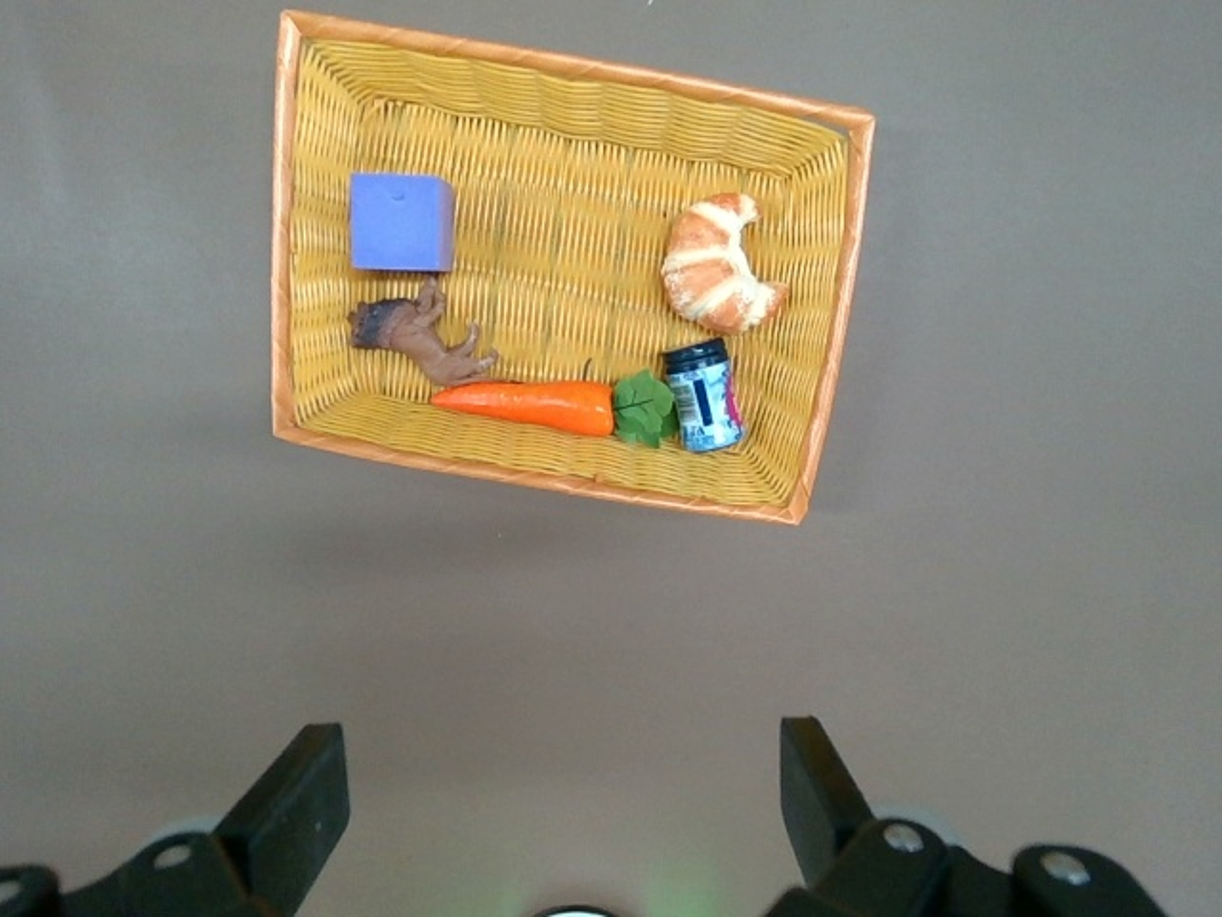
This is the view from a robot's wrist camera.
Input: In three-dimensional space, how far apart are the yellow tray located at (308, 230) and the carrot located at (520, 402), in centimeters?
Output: 18.9 cm
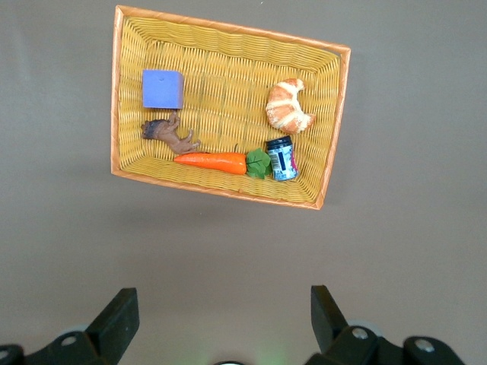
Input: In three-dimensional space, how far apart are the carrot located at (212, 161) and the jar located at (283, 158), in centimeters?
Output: 13.3 cm
